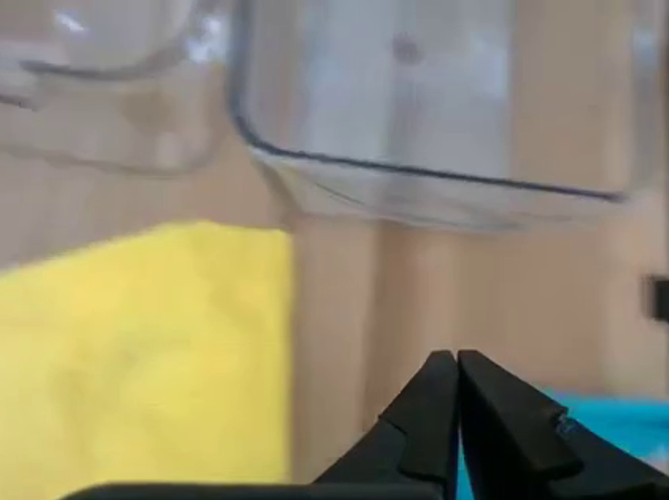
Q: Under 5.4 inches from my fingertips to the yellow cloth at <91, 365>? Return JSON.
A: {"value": false}
